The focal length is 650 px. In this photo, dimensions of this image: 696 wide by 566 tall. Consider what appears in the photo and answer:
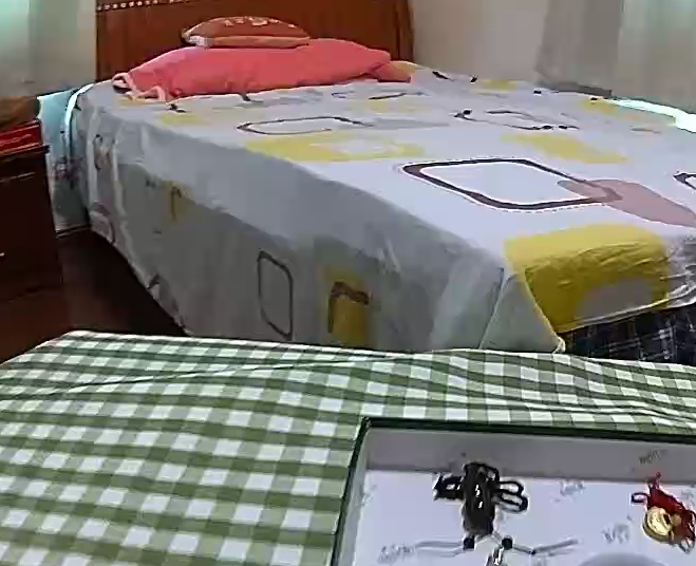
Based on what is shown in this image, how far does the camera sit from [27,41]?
1983mm

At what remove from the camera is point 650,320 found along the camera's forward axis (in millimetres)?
635

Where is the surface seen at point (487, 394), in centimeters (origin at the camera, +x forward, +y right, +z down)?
(47.6, 10.4, 8.2)

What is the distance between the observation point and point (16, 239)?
190.6 centimetres

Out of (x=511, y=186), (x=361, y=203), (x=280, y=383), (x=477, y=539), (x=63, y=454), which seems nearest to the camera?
(x=477, y=539)

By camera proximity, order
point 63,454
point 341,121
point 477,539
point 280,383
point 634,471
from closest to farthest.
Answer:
point 477,539 → point 634,471 → point 63,454 → point 280,383 → point 341,121

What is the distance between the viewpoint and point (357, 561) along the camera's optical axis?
307 mm

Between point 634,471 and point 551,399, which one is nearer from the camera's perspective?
point 634,471

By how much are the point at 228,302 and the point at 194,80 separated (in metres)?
1.152

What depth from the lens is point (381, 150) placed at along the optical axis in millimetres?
933

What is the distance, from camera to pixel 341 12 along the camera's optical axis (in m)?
2.657

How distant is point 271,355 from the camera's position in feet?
1.865

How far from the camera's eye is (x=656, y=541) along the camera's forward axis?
12.24 inches

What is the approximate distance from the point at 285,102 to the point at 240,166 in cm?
71.6

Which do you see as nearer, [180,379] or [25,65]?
[180,379]

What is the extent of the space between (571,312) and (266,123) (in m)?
0.845

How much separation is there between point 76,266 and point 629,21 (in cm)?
198.1

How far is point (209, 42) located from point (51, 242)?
0.838 metres

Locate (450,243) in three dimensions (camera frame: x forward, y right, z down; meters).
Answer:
(0.589, 0.092, -0.037)

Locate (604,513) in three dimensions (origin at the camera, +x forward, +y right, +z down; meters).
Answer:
(0.334, 0.146, 0.128)

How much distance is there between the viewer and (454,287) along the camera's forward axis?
58.3 cm

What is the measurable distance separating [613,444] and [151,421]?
30.2 centimetres

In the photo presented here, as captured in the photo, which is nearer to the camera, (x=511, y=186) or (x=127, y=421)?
(x=127, y=421)
